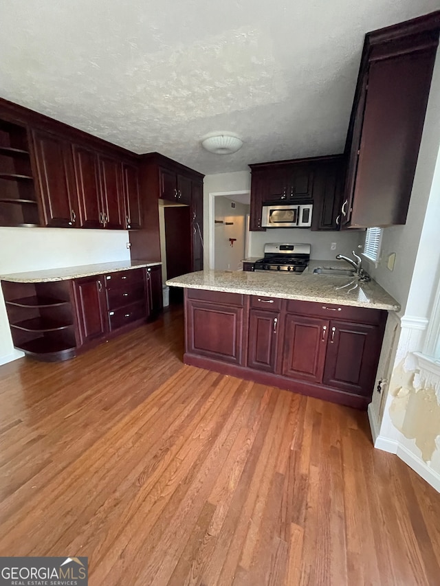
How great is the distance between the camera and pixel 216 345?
2.43 metres

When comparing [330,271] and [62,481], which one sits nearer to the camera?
[62,481]

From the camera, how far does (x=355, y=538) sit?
3.70 ft

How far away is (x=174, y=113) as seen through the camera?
231 centimetres

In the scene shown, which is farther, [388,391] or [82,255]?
[82,255]

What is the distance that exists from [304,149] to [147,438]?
3714mm

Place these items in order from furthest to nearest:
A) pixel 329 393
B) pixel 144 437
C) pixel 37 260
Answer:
1. pixel 37 260
2. pixel 329 393
3. pixel 144 437

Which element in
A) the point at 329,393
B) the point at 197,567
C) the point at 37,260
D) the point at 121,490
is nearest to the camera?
the point at 197,567

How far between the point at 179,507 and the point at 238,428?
2.06 ft

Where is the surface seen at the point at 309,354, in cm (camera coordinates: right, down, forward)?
(76, 52, 205)

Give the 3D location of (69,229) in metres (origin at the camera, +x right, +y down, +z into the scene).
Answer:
(-1.97, -0.83, 3.18)

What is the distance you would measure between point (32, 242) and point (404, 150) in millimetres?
3565

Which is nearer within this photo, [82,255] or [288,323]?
[288,323]

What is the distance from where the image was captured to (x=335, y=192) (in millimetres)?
3561

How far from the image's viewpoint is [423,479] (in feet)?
4.57

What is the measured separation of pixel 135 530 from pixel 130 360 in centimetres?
171

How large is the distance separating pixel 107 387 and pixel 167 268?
3.01 metres

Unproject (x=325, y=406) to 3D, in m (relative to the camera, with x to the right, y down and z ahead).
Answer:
(0.87, 0.93, 2.00)

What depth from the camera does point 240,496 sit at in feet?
4.29

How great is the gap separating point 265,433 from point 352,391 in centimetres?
81

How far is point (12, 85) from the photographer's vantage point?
1898mm

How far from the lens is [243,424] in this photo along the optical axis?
1805mm

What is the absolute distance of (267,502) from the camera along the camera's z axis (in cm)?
128
